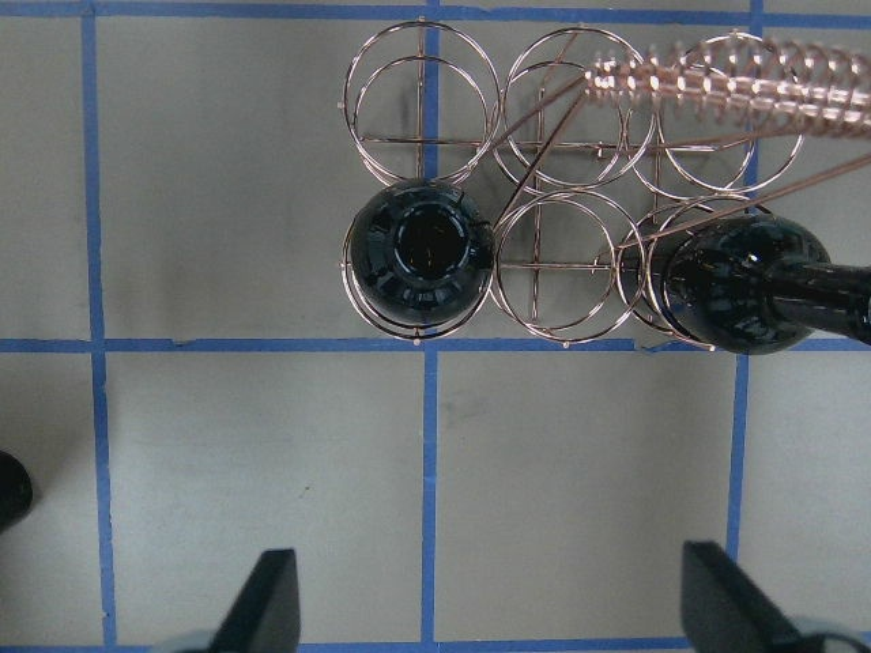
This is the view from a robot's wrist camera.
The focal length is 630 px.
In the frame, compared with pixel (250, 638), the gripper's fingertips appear higher.
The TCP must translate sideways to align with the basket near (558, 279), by 7.6 cm right.
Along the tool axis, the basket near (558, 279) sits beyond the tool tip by 31.9 cm.
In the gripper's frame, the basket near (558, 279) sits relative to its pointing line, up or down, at 5.8 cm up.
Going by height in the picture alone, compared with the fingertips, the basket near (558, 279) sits higher.
